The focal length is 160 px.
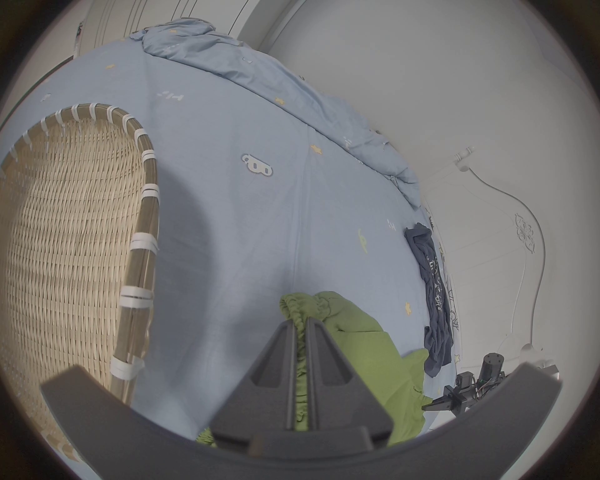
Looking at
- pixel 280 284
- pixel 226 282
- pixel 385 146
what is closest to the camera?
pixel 226 282

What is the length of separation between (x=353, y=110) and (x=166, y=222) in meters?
0.800

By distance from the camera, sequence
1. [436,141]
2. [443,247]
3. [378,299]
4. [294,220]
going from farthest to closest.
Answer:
1. [436,141]
2. [443,247]
3. [378,299]
4. [294,220]

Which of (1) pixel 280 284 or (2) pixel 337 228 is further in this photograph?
(2) pixel 337 228

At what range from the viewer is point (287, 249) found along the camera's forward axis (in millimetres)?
201

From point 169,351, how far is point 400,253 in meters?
0.512

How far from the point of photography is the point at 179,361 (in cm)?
9.4

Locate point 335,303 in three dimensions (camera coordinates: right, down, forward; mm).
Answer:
(27, 48, 117)

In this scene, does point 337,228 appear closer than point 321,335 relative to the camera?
No

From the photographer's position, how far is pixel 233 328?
0.132 metres

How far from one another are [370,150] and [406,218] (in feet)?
1.004

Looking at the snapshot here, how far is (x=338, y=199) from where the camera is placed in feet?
1.043

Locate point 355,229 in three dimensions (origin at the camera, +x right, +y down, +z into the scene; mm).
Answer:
(110, -21, 312)

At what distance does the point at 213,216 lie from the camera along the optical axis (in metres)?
0.161

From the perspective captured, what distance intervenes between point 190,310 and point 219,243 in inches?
2.79

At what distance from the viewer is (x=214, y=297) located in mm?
134

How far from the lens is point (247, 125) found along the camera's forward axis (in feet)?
0.823

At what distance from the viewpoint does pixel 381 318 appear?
0.260m

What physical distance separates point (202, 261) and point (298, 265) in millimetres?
110

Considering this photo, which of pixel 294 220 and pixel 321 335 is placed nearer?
pixel 321 335

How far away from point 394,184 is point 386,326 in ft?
2.157

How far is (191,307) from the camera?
0.119 m

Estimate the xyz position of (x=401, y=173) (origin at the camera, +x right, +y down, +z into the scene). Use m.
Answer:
(0.479, -0.313, 0.656)
